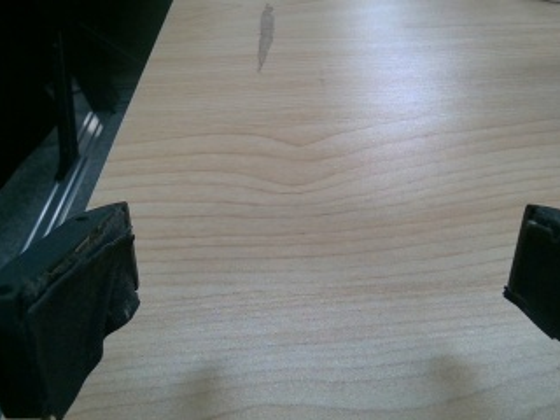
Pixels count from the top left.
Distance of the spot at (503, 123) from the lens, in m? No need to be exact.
0.17 metres.
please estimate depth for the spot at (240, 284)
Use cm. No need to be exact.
Looks like 13 centimetres.
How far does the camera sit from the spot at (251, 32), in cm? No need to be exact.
Around 25 centimetres.
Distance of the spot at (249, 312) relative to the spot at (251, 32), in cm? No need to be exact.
~20 centimetres
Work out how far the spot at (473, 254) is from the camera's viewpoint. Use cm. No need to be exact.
I'd say 13 centimetres.
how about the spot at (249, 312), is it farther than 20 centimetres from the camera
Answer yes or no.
No.
